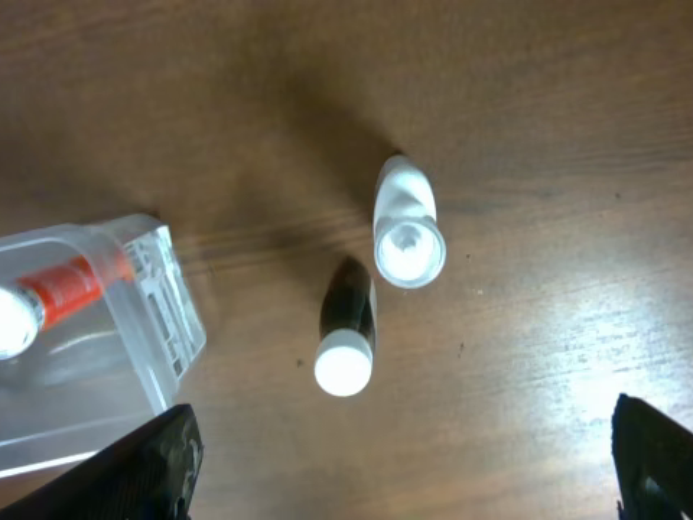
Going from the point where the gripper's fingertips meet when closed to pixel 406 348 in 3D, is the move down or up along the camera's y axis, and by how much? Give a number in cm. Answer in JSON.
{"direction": "down", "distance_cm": 3.4}

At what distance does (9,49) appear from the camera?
0.318m

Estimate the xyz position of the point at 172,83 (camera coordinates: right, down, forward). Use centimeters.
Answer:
(-11.3, -11.6, 31.5)

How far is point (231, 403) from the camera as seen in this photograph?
0.384 metres

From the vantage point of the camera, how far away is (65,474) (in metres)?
0.069

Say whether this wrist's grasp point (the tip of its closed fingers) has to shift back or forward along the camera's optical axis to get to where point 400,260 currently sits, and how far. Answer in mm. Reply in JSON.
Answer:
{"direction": "forward", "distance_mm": 125}

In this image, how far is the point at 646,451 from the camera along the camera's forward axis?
0.077 metres

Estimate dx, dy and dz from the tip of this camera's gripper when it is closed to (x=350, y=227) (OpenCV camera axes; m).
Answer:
(-0.005, -0.058, 0.239)

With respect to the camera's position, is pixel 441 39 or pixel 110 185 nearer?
pixel 441 39

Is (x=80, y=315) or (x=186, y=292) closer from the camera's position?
(x=186, y=292)

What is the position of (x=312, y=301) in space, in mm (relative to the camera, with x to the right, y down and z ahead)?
(-24, 31, 352)

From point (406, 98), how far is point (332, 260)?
0.123m

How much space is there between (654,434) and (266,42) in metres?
0.302

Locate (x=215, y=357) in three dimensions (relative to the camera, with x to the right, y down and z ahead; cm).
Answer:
(-10.0, 7.6, 37.3)

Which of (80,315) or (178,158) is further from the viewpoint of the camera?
(80,315)

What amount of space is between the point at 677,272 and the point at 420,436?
235 millimetres

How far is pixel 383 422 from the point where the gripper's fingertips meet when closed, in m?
0.301

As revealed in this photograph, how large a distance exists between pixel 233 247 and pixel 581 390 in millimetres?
291

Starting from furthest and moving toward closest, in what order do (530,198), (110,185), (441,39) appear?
(110,185), (530,198), (441,39)

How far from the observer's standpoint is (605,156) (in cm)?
30.5

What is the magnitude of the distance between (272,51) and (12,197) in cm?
21.1

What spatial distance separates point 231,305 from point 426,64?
0.719 feet

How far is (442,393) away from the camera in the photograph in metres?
0.367

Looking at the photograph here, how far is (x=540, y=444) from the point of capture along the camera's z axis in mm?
375

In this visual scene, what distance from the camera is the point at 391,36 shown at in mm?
296

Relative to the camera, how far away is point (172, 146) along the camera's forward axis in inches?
12.87

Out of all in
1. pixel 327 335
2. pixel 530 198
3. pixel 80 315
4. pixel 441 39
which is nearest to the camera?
pixel 327 335
